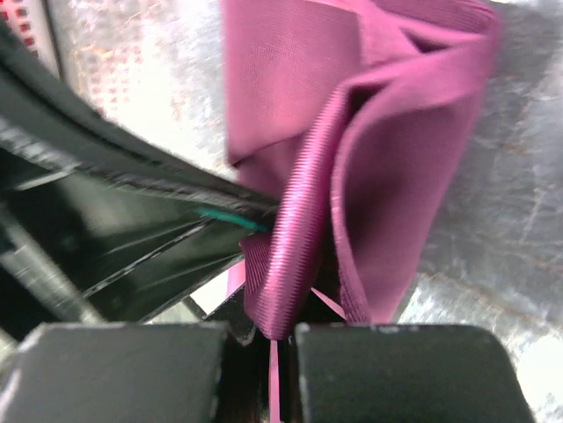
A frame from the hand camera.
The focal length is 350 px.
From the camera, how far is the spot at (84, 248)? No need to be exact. ~11 centimeters.
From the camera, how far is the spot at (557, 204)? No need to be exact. ~8 centimeters.
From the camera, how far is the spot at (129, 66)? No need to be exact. ~21 centimeters.
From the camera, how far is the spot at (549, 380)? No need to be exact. ~10 centimeters.
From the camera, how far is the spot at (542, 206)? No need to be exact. ~8 centimeters.
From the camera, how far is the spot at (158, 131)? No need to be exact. ~22 centimeters.
